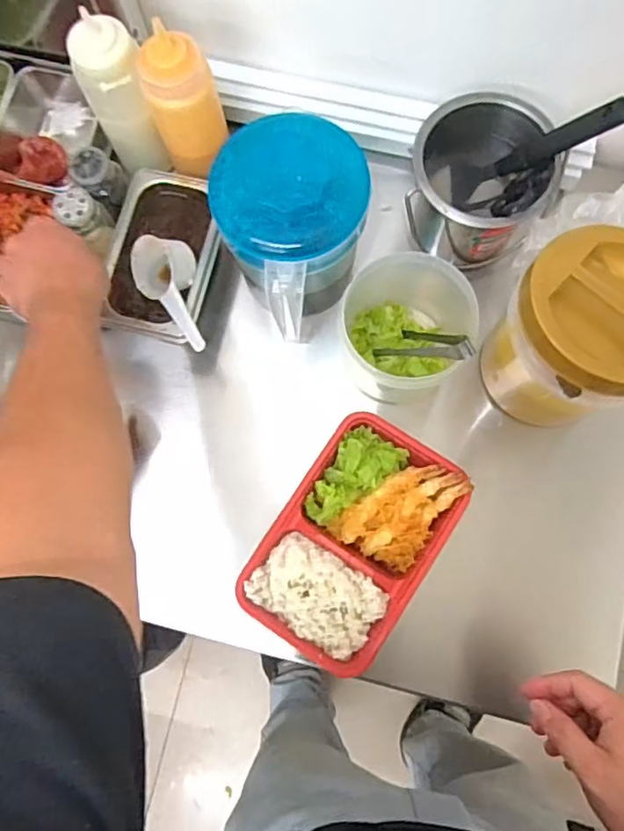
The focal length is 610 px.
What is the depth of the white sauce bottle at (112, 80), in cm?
59.5
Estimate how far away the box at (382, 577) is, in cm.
57.7
